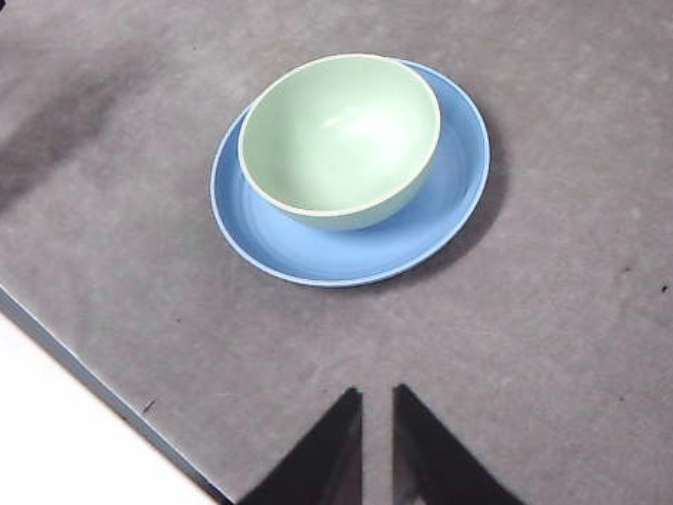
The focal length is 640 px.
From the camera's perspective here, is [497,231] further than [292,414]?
Yes

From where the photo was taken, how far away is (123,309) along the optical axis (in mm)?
459

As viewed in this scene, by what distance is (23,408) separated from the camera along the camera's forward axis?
1.429ft

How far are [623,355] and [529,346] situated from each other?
0.053m

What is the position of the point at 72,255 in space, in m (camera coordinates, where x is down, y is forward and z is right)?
(0.002, 0.493, -0.196)

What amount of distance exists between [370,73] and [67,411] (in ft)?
0.991

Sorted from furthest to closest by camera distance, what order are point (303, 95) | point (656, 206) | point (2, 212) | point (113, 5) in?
point (113, 5), point (2, 212), point (303, 95), point (656, 206)

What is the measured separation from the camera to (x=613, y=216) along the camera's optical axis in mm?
413

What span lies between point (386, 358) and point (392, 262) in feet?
0.209

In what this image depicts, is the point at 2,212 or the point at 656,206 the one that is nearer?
the point at 656,206

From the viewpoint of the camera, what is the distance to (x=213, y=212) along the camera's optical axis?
487mm

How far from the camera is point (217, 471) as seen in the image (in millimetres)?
387

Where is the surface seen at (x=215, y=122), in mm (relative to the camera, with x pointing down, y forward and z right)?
(-106, 534, -99)

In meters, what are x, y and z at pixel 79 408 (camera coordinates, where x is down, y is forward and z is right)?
(0.100, 0.427, -0.165)

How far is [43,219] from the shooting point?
1.695ft

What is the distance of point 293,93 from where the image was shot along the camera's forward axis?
0.456 meters

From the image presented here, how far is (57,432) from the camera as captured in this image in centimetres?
42.2

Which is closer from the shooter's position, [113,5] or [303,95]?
[303,95]

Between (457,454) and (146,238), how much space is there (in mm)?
427

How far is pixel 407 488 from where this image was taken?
0.098m

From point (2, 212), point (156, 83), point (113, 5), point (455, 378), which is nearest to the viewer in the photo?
point (455, 378)

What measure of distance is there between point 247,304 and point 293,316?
3.5 cm

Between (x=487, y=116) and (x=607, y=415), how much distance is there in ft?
0.762
